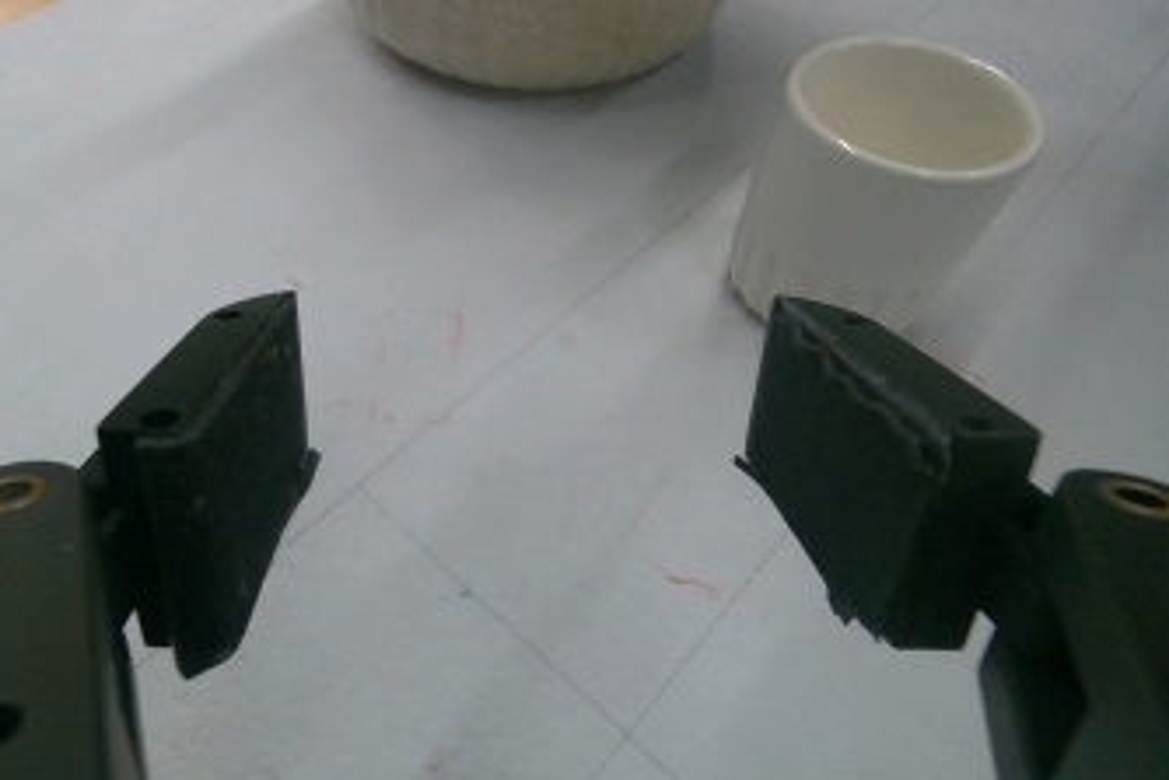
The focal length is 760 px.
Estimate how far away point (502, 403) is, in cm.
22.0
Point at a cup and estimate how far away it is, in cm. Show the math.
Position in the image: (880, 180)
Edge pixels: (765, 150), (986, 229)
Span in the image = √((986 − 765)² + (229 − 150)²) = 235 px
Physical span ≈ 5.8 cm
Distance = focal length × physical span / span in the image = 760 × 5.8 / 235 = 18.8 cm
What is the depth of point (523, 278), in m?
0.249
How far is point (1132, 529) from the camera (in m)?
0.067
